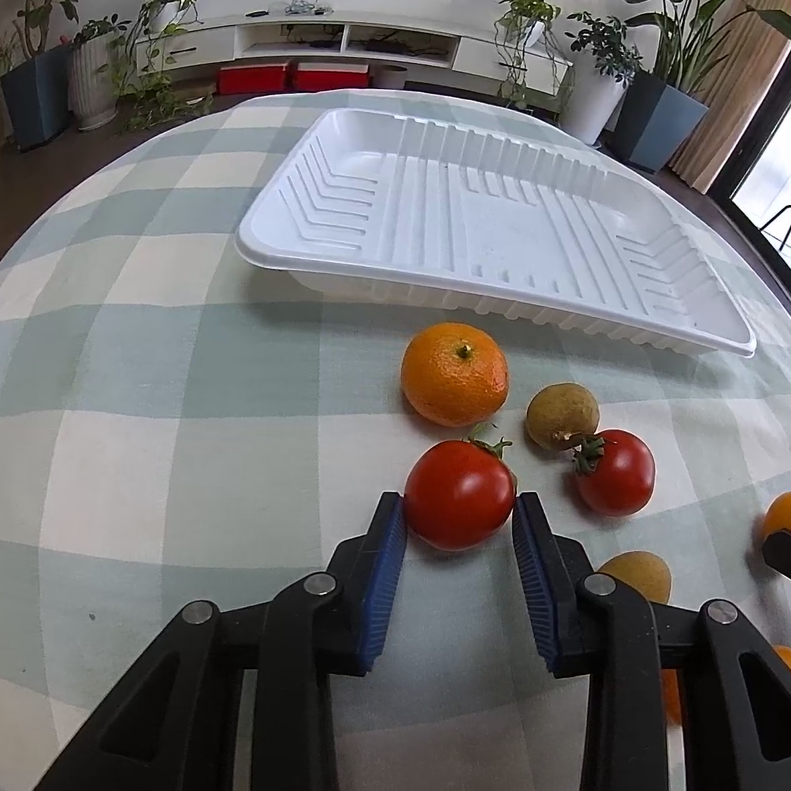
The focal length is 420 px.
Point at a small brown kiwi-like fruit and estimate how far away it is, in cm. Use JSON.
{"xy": [562, 414], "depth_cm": 15.5}
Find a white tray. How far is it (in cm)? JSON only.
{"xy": [387, 208], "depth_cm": 23.5}
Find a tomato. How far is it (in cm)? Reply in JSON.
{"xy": [614, 462], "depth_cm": 14.3}
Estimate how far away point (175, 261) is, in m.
0.17
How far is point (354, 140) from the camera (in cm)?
27.0
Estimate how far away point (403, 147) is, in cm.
28.1
